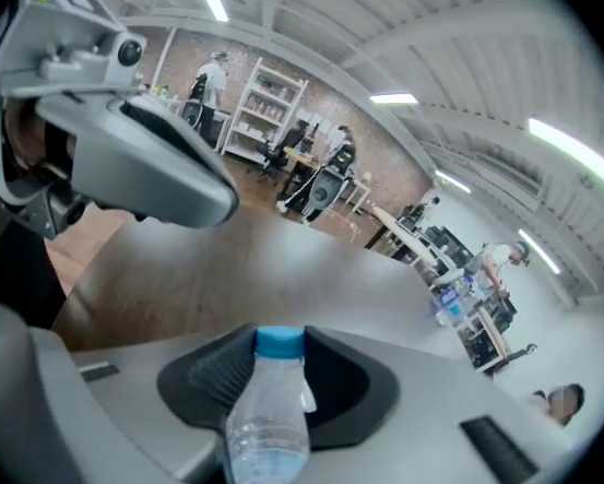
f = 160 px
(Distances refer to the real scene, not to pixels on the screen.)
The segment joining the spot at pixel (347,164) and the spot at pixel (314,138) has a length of 0.8 m.
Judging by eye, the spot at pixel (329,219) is 3.3 m from the camera.
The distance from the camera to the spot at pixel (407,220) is 3.7 m.
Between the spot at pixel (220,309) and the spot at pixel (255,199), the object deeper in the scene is the spot at pixel (255,199).
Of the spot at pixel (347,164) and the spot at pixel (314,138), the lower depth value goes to the spot at pixel (347,164).
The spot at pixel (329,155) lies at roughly 1.8 m from the camera.
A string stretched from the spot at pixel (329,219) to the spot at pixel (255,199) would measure 1.5 m.
